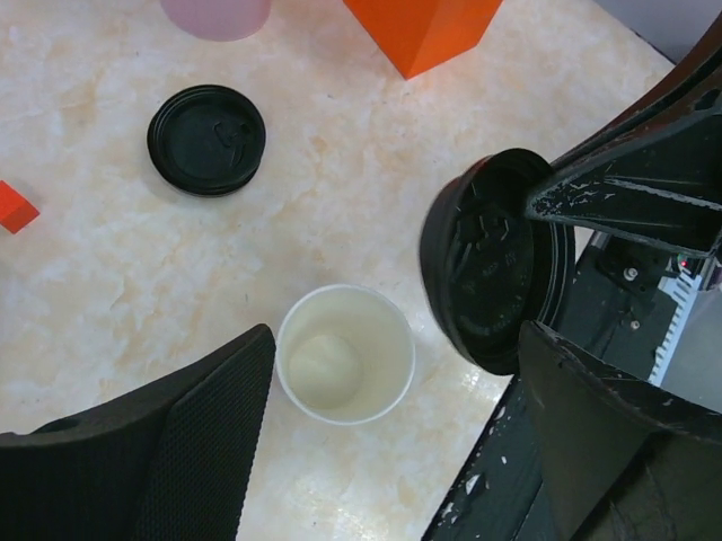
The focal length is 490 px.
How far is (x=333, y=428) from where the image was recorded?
0.397m

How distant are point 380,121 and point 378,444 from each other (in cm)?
31.1

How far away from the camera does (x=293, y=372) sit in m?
0.404

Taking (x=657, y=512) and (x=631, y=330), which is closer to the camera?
(x=657, y=512)

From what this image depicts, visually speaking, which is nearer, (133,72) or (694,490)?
(694,490)

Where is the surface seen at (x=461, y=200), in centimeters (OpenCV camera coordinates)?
(4.1, -2.8, 19.3)

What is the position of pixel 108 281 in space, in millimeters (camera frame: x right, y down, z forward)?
(-199, 8, 399)

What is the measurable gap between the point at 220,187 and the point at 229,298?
0.093 metres

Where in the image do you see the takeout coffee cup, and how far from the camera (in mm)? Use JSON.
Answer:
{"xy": [345, 353], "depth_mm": 418}

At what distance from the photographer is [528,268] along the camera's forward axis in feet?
0.743

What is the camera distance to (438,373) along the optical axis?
0.428 metres

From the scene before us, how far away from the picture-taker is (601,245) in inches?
19.80

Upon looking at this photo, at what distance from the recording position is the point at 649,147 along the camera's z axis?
183 mm

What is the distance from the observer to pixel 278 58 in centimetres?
49.6

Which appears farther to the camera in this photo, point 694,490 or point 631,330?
point 631,330

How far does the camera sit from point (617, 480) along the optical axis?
0.079 metres

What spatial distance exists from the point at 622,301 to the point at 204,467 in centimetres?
48.9

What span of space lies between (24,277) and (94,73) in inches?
7.64
